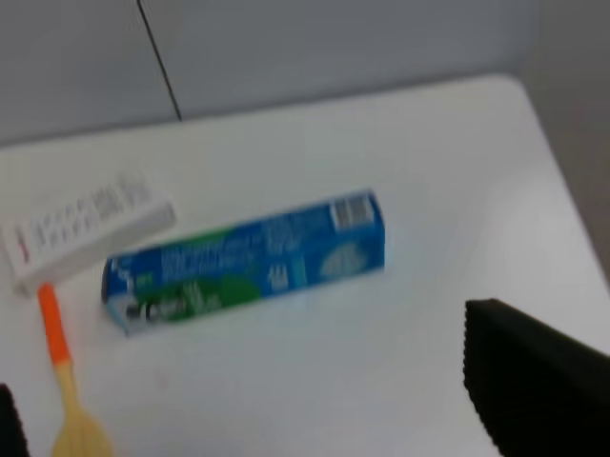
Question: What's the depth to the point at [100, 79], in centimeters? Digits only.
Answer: 63.3

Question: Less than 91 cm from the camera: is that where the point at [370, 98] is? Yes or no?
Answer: Yes.

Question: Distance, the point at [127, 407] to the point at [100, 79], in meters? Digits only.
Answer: 0.369

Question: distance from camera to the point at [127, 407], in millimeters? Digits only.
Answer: 438

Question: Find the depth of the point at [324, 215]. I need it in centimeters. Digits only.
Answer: 47.5

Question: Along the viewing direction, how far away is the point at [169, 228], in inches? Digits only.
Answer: 21.8

